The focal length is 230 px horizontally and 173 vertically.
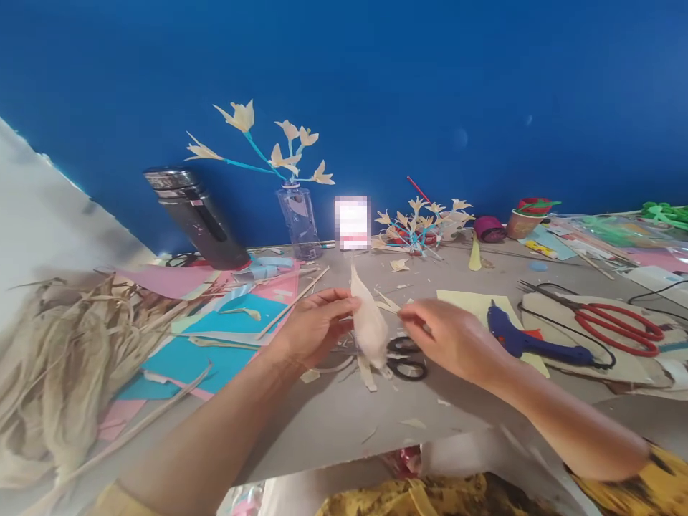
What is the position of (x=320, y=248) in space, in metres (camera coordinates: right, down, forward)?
(-0.057, -0.030, 0.553)

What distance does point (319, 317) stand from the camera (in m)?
0.236

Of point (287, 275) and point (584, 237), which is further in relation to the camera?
point (584, 237)

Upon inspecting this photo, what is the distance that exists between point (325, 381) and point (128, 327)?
0.983ft

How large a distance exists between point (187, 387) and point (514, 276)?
1.964 feet

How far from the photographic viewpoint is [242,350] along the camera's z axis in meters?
0.342

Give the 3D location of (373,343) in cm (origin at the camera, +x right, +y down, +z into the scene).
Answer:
(3.6, 13.6, 27.1)

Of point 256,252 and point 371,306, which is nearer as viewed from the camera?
point 371,306

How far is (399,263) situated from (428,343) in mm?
272

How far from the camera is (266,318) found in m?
0.390

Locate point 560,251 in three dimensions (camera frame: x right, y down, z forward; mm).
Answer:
(528, -23, 519)

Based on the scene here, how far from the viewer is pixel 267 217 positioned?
517 mm

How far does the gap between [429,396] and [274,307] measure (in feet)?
0.941

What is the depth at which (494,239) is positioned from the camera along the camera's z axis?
0.551 metres

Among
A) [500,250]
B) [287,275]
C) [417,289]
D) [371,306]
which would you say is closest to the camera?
[371,306]

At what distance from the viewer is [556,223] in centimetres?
62.1

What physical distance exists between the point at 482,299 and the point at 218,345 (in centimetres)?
43.9

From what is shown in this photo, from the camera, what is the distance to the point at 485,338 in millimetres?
221

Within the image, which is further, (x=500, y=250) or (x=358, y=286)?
(x=500, y=250)

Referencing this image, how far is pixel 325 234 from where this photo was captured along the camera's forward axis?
0.503m

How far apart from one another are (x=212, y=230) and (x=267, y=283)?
0.545 feet

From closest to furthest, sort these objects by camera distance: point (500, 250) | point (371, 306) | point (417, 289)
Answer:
point (371, 306) < point (417, 289) < point (500, 250)

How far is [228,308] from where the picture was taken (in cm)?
39.5
